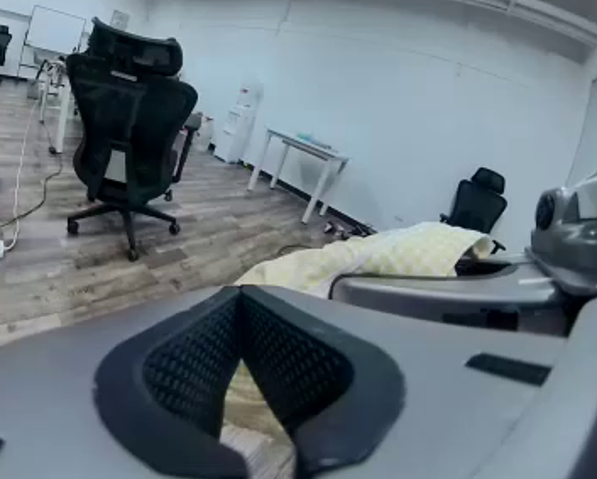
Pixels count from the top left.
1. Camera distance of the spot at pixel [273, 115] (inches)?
125 inches.
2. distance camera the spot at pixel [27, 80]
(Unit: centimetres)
Approximately 262 centimetres.
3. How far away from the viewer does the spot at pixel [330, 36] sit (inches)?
The depth is 102 inches.
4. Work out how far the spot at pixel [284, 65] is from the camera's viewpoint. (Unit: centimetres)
Roughly 292 centimetres from the viewpoint.
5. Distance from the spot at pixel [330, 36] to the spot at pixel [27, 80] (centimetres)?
~598 centimetres
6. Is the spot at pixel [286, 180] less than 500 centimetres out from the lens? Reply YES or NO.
YES
